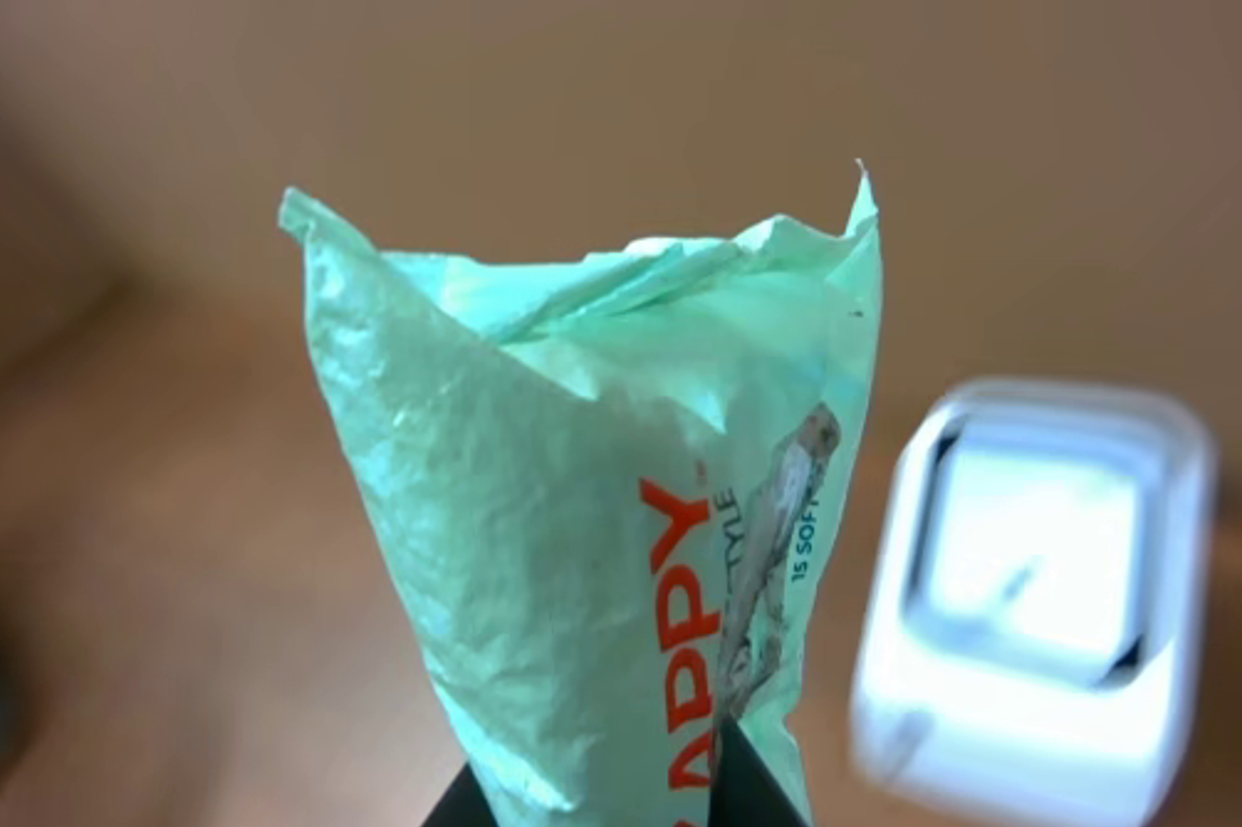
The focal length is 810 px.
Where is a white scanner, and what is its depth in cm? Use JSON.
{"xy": [1020, 716], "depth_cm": 24.6}
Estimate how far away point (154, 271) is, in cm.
78.4
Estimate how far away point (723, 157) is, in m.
0.333
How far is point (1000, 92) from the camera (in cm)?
25.6
